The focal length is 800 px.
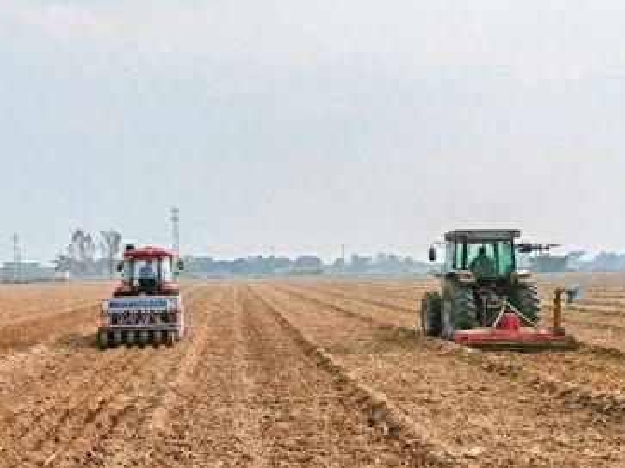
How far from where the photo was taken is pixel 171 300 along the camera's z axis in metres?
17.9

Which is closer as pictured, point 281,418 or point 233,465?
point 233,465

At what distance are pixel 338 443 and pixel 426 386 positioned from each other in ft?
12.5

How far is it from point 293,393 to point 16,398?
13.2 feet

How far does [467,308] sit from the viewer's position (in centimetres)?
1710

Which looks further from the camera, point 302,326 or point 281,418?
point 302,326

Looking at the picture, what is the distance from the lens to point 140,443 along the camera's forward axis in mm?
8379

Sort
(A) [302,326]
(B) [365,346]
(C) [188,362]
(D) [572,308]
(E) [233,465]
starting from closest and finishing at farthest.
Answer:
(E) [233,465], (C) [188,362], (B) [365,346], (A) [302,326], (D) [572,308]

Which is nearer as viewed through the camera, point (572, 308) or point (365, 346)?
point (365, 346)

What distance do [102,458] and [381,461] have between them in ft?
8.86

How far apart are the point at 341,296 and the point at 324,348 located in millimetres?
27829

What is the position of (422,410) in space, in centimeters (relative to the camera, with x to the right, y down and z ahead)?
(135, 220, 1023)

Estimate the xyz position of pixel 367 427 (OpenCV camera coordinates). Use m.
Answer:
(0.62, 2.22, 9.34)

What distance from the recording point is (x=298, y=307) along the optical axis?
34.6 m

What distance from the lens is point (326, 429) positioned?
9.30 meters

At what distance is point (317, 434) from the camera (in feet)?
29.6

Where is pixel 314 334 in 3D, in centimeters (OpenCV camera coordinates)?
(2, 259, 2079)

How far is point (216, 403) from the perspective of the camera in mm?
10935

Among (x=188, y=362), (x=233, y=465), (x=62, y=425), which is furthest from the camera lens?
(x=188, y=362)

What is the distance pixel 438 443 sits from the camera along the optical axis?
831 centimetres

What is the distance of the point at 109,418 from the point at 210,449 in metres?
2.09

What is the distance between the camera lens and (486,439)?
28.6 ft

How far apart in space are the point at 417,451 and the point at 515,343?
8772 mm
